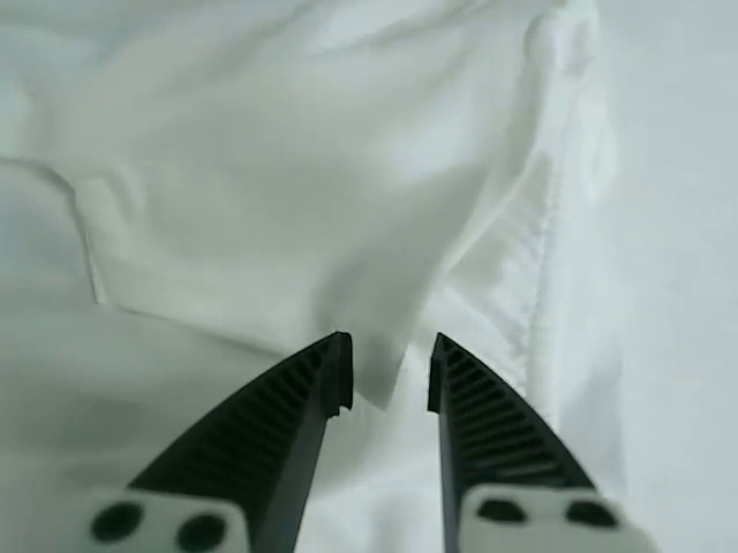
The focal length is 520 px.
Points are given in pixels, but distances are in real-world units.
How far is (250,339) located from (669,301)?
0.130m

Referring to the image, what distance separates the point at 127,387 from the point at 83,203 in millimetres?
58

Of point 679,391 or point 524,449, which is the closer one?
point 524,449

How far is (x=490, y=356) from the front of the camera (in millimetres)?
153

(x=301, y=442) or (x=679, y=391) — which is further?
(x=679, y=391)

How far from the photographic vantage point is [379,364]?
0.478ft

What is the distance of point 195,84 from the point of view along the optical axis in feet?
0.511

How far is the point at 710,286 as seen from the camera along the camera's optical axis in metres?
0.164

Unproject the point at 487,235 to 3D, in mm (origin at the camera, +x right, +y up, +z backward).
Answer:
(36, 10, -153)

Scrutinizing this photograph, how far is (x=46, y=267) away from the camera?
0.161 m

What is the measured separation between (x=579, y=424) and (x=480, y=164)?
90 mm

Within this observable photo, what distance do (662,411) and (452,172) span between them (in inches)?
4.05

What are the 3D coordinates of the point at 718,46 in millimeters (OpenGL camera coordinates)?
(106, 67, -155)

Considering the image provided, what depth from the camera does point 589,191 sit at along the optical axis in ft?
0.528

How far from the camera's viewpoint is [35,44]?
156mm

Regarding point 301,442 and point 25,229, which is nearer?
point 301,442

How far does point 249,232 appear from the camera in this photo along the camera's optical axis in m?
0.159

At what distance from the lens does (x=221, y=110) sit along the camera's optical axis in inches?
6.18

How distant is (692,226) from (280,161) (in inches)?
5.04

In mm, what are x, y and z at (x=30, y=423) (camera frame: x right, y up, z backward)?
(-103, -48, -162)

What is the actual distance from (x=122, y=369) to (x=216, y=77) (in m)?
0.094
